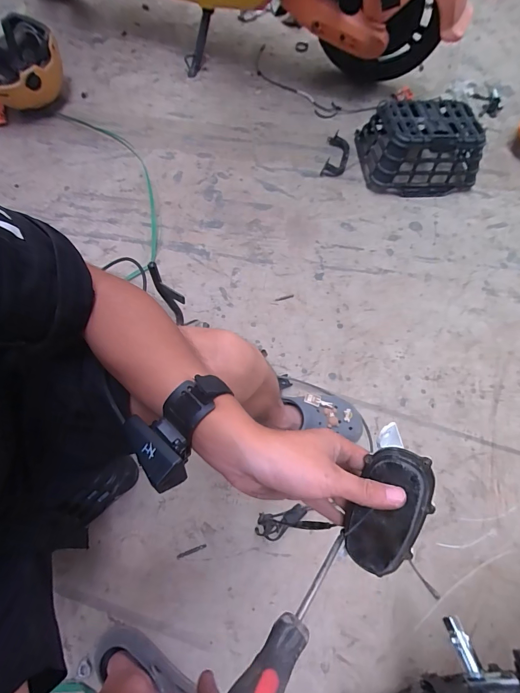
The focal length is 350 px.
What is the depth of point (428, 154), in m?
0.933
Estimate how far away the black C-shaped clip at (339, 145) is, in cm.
103.9
